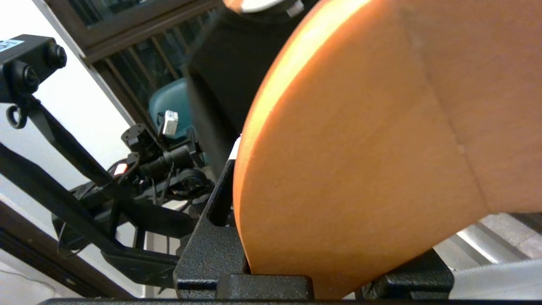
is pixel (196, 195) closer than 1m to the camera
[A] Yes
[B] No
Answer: A
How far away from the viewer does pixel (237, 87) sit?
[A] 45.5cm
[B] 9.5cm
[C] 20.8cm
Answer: A
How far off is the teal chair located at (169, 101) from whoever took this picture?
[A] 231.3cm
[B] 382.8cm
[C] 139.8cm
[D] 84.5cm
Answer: C
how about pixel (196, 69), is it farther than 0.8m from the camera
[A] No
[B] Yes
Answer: A
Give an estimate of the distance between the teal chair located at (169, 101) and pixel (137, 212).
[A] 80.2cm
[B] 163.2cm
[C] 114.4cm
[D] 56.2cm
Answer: C
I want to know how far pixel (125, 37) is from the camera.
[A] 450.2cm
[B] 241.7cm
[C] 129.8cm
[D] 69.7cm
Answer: C
